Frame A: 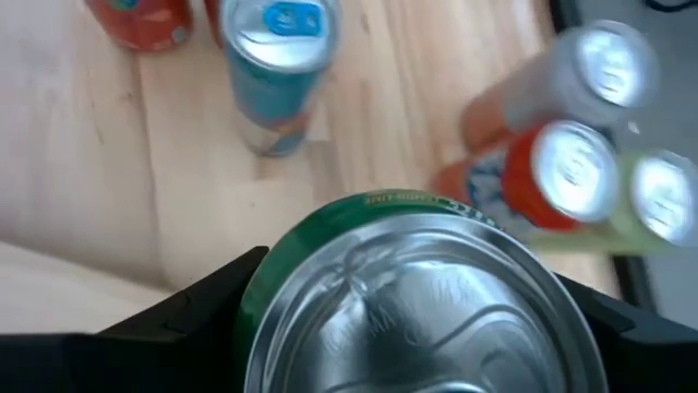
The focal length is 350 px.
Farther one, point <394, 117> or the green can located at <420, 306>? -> Point <394, 117>
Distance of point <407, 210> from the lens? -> 0.06 m
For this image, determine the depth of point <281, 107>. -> 0.18 m
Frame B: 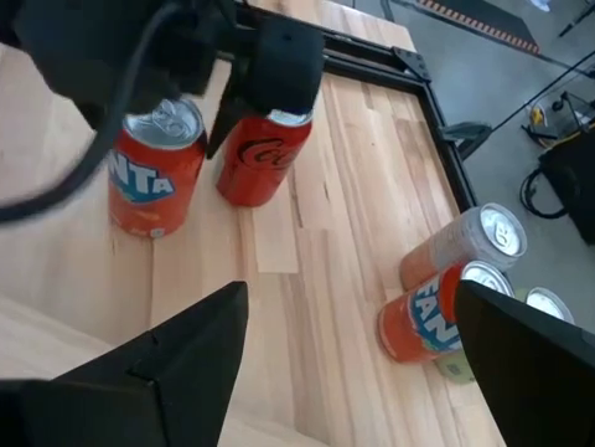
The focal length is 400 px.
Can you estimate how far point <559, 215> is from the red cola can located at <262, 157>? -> 2.16 m
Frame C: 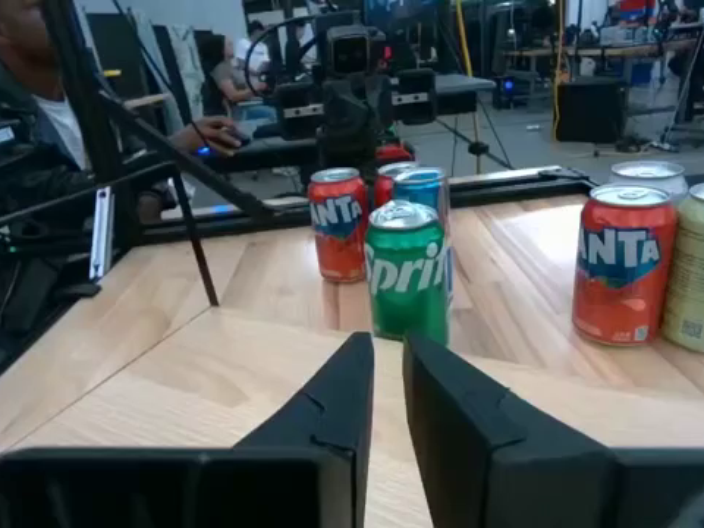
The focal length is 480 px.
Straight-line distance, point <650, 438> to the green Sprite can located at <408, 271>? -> 0.17 m
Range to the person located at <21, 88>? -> 0.78 m
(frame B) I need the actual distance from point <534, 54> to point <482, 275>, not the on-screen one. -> 3.66 m
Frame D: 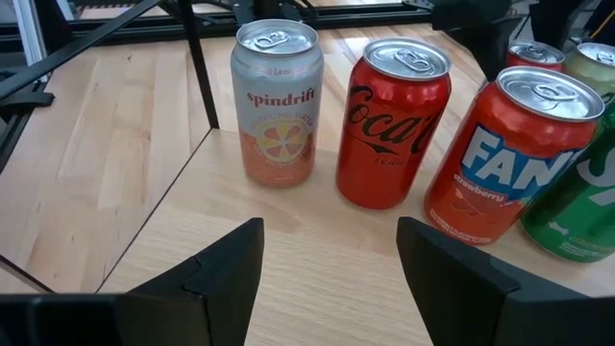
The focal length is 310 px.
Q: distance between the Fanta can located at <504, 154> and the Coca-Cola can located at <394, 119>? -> 0.06 m
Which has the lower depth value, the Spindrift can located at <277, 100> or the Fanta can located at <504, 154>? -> The Fanta can
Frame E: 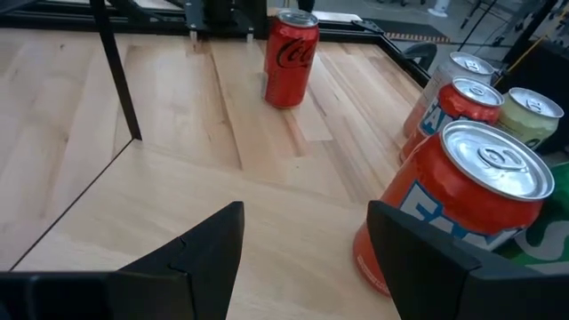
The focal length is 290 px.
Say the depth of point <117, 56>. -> 0.21 m
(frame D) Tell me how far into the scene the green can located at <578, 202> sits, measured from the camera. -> 0.21 m
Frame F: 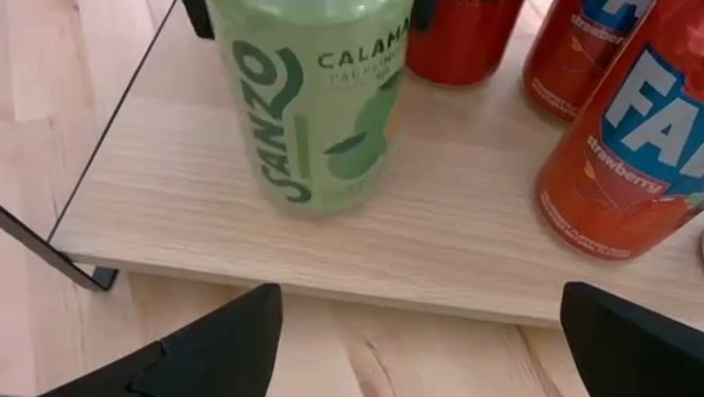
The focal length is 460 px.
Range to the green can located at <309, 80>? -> 0.14 m
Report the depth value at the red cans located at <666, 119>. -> 0.14 m
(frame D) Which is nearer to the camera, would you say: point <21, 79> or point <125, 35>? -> Point <21, 79>
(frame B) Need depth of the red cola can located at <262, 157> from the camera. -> 0.34 m
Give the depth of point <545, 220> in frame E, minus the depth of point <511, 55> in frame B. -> -2.81 m
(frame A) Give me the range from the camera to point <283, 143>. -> 0.24 m
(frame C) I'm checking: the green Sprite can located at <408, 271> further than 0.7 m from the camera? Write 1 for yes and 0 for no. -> 0
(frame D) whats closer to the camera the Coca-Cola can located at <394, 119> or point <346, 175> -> The Coca-Cola can located at <394, 119>
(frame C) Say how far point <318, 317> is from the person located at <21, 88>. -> 0.69 m
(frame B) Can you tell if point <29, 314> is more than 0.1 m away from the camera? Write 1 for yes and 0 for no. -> 1
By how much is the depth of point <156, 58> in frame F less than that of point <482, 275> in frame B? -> 0.05 m
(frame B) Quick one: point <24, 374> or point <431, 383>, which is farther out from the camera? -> Point <431, 383>
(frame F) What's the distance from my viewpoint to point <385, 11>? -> 0.13 m
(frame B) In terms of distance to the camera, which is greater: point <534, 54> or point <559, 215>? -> Point <534, 54>
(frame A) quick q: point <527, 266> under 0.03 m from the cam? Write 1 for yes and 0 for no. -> 0
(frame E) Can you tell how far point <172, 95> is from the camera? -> 0.41 m
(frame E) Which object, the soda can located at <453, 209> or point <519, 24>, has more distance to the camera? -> Point <519, 24>
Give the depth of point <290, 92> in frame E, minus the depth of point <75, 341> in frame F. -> 0.18 m
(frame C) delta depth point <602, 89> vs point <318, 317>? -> 3.31 m
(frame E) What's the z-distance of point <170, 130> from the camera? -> 0.36 m
